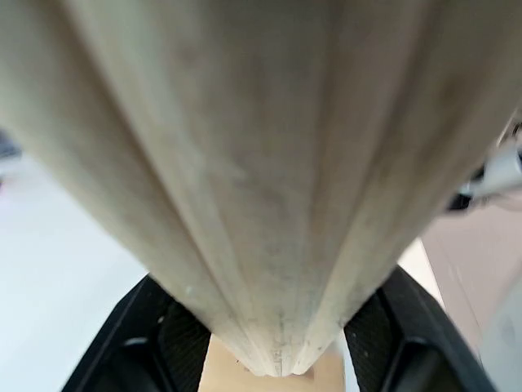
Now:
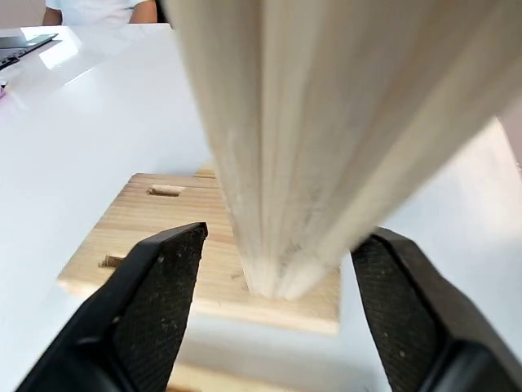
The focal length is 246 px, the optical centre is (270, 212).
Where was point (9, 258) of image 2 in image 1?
out of view
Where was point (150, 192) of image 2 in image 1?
hidden
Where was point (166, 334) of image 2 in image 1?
on the gripper
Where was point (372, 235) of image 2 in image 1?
on the gripper
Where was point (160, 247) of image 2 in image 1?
on the gripper
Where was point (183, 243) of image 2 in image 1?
on the gripper
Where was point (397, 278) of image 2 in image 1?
on the gripper
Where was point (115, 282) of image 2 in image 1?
on the gripper
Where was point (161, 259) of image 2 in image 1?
on the gripper
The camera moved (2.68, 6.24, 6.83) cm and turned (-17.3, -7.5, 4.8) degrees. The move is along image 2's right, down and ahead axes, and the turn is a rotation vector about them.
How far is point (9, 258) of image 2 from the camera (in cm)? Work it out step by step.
In image 1: out of view, so can't triangulate
Estimated depth ≈ 25.0 cm
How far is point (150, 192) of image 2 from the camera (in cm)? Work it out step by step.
In image 1: hidden, so can't triangulate
Estimated depth ≈ 26.3 cm
